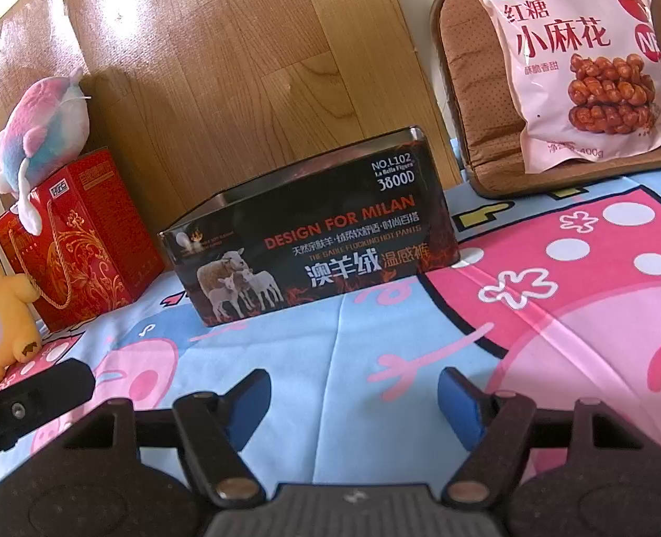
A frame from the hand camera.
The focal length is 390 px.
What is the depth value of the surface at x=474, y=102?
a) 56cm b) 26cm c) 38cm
c)
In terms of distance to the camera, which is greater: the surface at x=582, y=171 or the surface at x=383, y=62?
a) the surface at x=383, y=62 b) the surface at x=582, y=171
a)
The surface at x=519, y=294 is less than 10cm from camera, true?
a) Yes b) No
b)
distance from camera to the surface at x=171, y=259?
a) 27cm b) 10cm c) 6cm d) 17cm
a)
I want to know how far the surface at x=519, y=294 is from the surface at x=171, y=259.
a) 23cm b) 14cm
a)
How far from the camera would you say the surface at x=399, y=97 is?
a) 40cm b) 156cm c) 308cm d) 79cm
a)
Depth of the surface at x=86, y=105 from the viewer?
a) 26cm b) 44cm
b)
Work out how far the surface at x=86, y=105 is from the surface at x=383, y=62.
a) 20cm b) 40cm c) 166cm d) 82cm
b)
